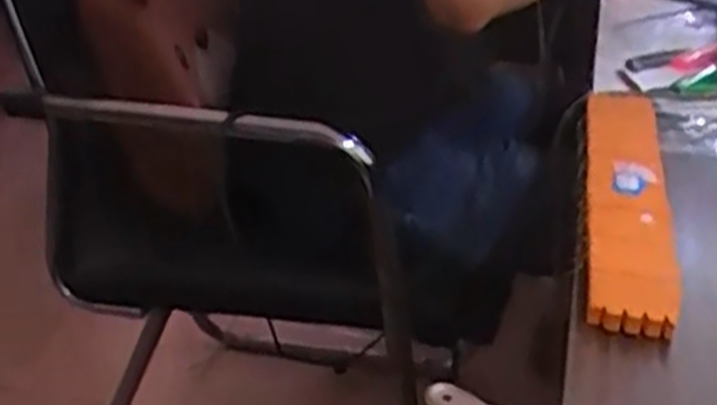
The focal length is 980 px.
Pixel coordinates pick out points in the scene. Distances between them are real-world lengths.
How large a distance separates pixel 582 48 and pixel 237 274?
1.401ft

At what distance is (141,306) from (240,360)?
0.527 m

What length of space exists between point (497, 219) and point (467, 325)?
0.137 meters

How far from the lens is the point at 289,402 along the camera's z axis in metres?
1.556

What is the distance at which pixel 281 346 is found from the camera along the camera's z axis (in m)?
1.689

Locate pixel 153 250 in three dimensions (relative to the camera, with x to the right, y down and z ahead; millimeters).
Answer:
(-263, 61, 1250)

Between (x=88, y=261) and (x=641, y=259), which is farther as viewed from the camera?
(x=88, y=261)

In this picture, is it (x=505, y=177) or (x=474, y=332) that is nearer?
(x=505, y=177)

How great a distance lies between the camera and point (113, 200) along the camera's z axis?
1.159m

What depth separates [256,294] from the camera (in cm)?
106.1

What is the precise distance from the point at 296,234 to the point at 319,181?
129 millimetres

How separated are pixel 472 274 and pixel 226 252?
0.979ft

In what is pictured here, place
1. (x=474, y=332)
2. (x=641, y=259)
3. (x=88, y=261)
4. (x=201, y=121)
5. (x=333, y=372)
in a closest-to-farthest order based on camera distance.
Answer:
1. (x=641, y=259)
2. (x=201, y=121)
3. (x=474, y=332)
4. (x=88, y=261)
5. (x=333, y=372)

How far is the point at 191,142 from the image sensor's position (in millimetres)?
1015

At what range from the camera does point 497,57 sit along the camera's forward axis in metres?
0.870

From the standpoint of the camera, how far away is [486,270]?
1.041 metres

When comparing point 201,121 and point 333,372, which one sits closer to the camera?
point 201,121

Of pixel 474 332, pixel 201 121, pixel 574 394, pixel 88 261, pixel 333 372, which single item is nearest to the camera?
pixel 574 394

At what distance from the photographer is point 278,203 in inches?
42.82

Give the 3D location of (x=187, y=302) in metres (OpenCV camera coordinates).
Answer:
(-0.189, 0.111, 1.085)

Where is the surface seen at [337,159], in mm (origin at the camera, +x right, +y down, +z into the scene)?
(-21, -44, 991)

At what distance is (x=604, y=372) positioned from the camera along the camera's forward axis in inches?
21.27

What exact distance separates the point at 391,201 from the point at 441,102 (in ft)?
0.406
